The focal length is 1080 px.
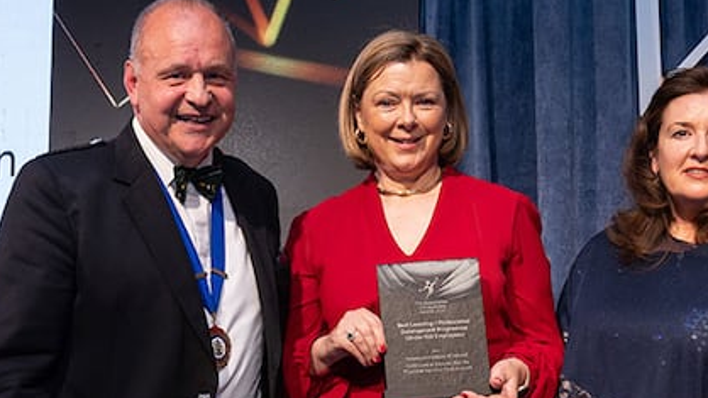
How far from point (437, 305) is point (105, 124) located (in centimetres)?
194

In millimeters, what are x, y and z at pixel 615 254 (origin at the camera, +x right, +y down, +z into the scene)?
(525, 113, 2178)

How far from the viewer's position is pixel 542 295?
2.12 meters

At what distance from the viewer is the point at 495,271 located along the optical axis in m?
2.06

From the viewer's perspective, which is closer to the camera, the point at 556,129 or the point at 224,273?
the point at 224,273

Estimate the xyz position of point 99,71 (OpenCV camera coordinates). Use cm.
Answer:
(-84, -42, 356)

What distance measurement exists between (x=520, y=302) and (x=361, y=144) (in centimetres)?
46

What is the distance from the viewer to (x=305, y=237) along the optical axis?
87.9 inches

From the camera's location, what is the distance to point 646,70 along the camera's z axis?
116 inches

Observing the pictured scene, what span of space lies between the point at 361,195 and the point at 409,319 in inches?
14.9

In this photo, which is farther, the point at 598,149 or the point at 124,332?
the point at 598,149

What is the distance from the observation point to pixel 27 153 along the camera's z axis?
3.57 metres

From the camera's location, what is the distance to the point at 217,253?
204 cm

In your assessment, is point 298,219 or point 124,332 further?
point 298,219

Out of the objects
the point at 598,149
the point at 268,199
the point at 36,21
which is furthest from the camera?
the point at 36,21

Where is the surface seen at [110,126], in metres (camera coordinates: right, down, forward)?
(-0.79, -0.24, 3.53)

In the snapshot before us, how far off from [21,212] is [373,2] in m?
1.59

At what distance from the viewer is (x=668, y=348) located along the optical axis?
201 cm

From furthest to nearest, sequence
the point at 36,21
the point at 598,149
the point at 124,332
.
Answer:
1. the point at 36,21
2. the point at 598,149
3. the point at 124,332

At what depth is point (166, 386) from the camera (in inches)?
73.8

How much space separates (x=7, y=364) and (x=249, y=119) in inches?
64.5

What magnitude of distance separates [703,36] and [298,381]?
5.17ft

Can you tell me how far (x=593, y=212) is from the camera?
9.73 feet
